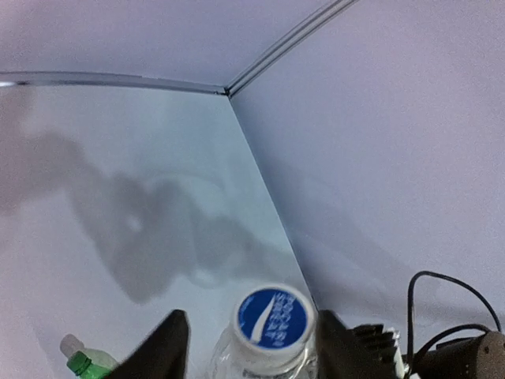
Input: Camera-relative depth: does the small dark green plastic cap at <80, 362> move closer or farther to get to the labelled bottle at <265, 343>?
Output: Closer.
Input: The white cap at <71, 345> stays put while the labelled bottle is moved to it. Is that move closer to the camera or farther from the camera?
Output: Farther.
Input: up or down in the image to move the gripper toward the white cap at <71, 345>?
Output: Down.
Input: Compared with the labelled bottle, is the small dark green plastic cap at <80, 362> further right or left in the photo?
Output: Left.
Input: Would a person carrying the labelled bottle over to the white cap at <71, 345> have to move it toward the right or the left side of the photo?
Output: Left.
